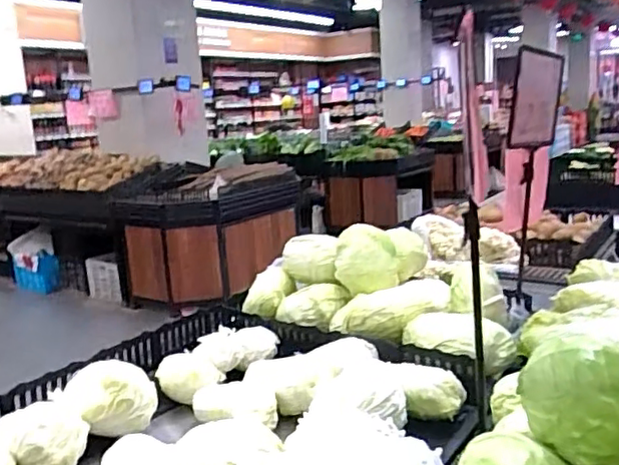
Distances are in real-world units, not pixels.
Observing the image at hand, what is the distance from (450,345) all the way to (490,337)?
94 mm

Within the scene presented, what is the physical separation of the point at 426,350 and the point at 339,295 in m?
0.306

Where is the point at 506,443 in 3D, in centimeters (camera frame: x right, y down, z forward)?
(26.0, 27.8, 80.0)

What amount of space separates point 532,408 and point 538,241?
1.526m

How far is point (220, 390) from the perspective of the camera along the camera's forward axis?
1214 millimetres

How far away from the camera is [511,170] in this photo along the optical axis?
1.511 meters

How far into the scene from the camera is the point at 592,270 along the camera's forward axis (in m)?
1.715

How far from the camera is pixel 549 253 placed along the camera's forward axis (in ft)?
7.215

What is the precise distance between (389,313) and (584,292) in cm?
55.7

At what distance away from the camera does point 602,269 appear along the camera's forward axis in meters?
1.704

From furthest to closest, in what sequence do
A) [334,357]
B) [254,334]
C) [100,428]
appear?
[254,334] → [334,357] → [100,428]

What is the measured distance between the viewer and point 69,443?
1.016 m

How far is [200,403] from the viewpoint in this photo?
1.200m

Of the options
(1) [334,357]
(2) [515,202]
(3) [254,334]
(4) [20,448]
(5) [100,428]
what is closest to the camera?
(4) [20,448]

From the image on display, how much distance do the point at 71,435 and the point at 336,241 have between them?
779 mm

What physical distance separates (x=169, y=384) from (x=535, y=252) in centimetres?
148.1

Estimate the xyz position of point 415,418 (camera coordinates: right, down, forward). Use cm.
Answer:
(20.5, 36.0, 117.4)

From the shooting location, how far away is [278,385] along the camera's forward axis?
4.014ft

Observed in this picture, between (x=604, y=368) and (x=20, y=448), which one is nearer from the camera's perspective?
(x=604, y=368)

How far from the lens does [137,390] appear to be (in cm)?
116.7

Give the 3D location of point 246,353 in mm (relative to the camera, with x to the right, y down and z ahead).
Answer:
(-141, 272, 1365)

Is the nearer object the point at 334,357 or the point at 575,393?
the point at 575,393
